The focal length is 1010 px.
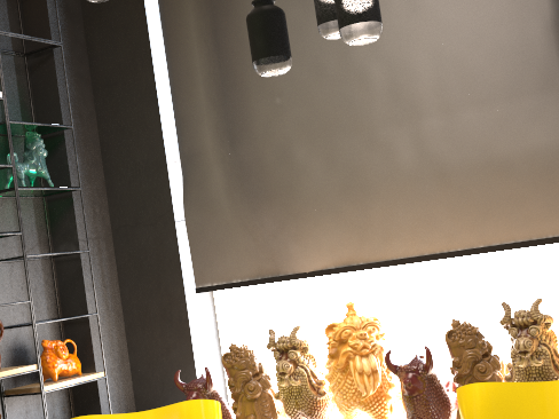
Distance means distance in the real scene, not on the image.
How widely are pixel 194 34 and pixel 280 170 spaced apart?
91 cm

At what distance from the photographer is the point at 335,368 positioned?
4300mm

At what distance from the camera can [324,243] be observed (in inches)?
200

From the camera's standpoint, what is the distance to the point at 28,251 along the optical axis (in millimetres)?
5363

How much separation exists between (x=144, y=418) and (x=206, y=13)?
2.31 metres

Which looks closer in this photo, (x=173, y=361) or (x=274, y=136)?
(x=274, y=136)

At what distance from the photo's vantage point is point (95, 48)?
575 centimetres

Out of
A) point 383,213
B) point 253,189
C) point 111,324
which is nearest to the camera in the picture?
point 383,213

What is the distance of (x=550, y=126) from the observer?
4542 mm

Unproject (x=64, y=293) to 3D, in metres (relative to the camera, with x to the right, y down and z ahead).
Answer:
(-1.17, 0.46, 5.51)

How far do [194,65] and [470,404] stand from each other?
2729 mm

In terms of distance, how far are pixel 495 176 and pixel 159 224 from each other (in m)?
1.89

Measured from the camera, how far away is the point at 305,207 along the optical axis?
16.7ft

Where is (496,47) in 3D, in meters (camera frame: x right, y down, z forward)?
(0.99, -0.74, 4.66)

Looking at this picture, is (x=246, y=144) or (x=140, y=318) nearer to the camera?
(x=246, y=144)

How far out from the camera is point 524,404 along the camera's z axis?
3.34 metres

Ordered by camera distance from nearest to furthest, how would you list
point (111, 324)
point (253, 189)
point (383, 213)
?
point (383, 213)
point (253, 189)
point (111, 324)

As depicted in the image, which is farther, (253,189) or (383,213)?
(253,189)

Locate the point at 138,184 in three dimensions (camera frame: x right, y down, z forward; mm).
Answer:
(-788, -137, 5627)

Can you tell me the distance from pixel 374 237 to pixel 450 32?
41.1 inches

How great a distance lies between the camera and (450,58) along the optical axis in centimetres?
476

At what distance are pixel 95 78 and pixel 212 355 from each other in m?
1.70

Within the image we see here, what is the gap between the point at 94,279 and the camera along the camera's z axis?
552cm
